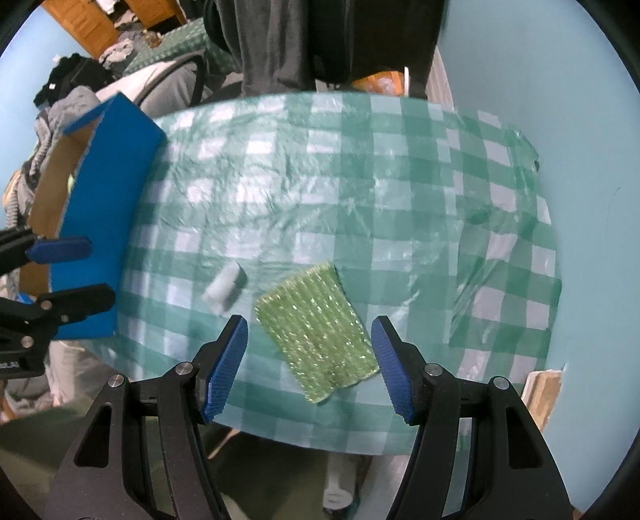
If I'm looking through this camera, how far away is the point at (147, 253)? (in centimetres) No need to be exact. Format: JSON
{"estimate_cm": 25}

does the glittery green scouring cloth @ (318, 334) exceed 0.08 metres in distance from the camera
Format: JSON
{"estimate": true}

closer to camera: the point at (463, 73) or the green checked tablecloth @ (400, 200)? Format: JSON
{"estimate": "green checked tablecloth @ (400, 200)"}

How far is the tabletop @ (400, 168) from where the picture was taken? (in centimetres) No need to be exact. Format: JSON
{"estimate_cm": 22}

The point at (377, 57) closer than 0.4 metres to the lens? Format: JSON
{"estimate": false}

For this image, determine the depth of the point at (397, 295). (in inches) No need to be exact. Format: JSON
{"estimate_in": 8}

